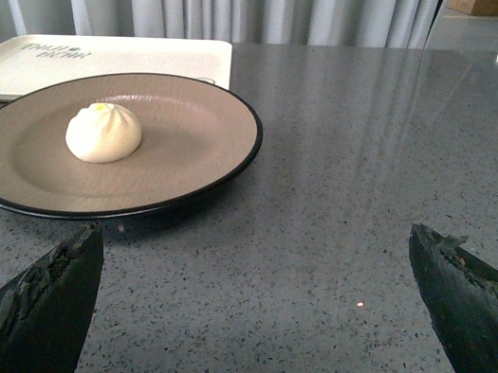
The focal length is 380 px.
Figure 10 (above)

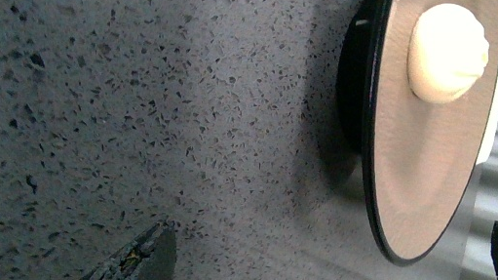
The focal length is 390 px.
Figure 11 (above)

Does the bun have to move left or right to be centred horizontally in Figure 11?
left

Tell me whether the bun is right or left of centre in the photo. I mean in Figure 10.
left

